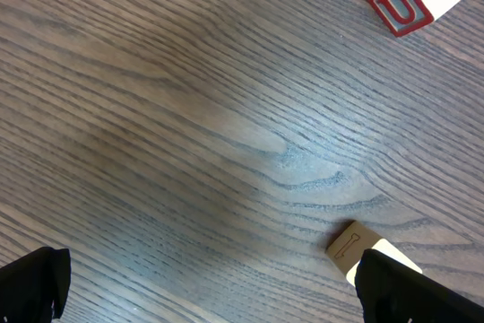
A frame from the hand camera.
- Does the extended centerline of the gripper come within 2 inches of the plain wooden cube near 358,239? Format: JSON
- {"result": false}
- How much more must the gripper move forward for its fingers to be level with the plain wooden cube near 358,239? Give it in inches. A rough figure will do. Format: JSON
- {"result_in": 2}
